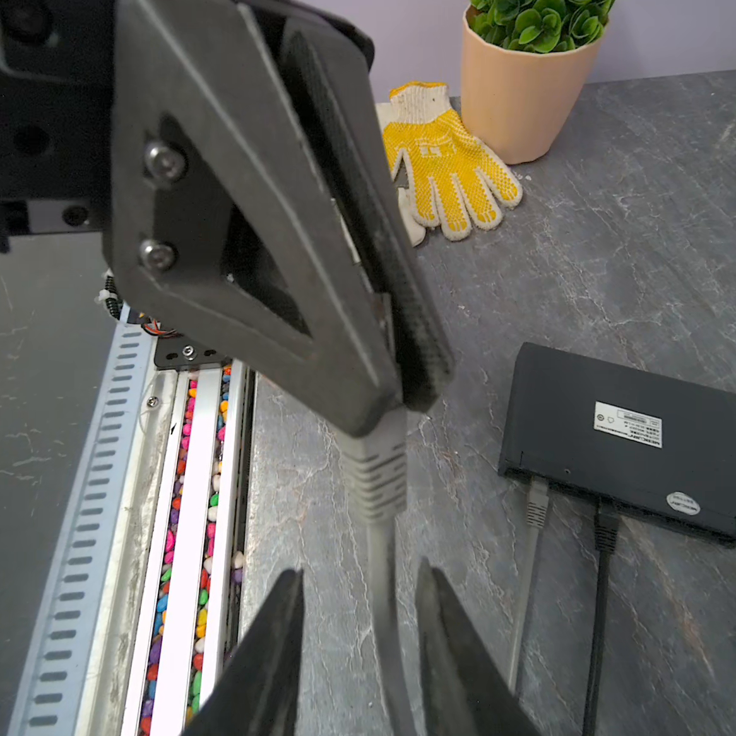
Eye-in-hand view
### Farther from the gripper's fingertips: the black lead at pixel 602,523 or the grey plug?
the black lead

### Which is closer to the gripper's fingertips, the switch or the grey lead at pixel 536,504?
the grey lead

